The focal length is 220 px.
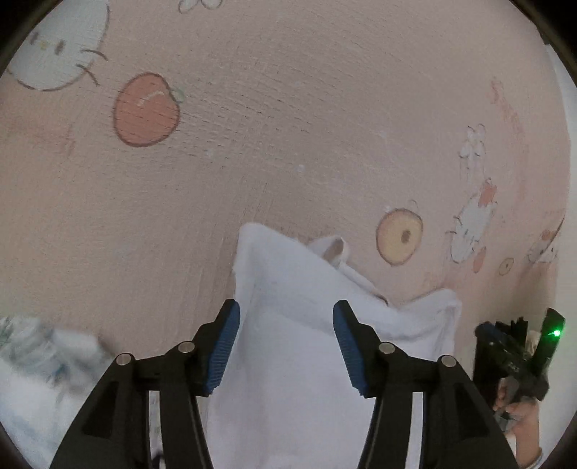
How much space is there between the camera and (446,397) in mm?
42

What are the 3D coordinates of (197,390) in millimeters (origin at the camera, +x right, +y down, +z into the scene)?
(-30, 51, 60)

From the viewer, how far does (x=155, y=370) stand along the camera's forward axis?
0.062 metres

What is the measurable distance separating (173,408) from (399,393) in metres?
0.067

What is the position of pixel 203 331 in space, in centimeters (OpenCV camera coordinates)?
(-3.5, 3.8, 8.6)

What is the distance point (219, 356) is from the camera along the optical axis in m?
0.079

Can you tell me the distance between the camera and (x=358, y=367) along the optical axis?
7.1 cm

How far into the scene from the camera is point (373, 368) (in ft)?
0.218

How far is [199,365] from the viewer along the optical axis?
2.65 inches

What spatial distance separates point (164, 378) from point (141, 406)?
0.016 metres

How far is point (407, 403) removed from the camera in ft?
0.147

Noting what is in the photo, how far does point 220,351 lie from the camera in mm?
82

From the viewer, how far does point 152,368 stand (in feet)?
0.206

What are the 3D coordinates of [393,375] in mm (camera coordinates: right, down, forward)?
(36, 44, 58)
